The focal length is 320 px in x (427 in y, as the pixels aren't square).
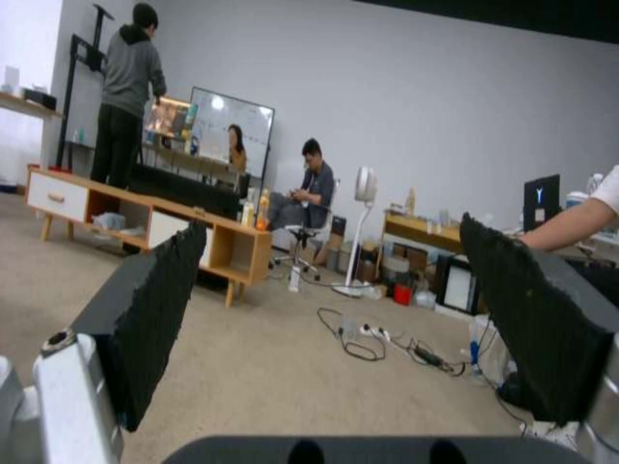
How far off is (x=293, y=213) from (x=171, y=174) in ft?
4.05

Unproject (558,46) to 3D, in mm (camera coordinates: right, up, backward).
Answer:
(3200, 1760, -4093)

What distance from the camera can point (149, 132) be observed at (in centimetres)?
323.1

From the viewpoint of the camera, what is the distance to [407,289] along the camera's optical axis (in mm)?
3214

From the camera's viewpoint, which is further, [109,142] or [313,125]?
[313,125]

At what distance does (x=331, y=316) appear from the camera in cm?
226.3

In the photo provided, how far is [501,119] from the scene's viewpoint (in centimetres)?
416.7

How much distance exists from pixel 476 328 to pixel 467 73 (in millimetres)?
3288

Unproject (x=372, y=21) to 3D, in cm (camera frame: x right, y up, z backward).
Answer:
(84.4, 219.8, -445.6)

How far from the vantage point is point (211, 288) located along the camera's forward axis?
2.13m

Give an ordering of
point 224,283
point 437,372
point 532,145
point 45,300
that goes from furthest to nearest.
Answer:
point 532,145 → point 224,283 → point 437,372 → point 45,300

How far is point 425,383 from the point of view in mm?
1636

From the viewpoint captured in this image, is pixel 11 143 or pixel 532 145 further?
pixel 532 145

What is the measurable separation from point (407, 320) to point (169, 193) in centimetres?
204.8

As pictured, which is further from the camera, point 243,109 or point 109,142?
point 243,109

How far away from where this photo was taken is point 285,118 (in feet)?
15.12

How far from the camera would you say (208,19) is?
478.3cm

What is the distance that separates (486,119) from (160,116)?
4.05 meters

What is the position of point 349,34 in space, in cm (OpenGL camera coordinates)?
(51.8, 208.0, -449.9)

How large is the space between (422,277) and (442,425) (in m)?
2.63

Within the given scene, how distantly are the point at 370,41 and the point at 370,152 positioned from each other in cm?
119.4

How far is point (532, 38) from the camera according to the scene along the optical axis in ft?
13.57

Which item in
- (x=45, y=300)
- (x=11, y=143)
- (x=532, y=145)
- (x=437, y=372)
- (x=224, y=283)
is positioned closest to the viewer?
(x=45, y=300)
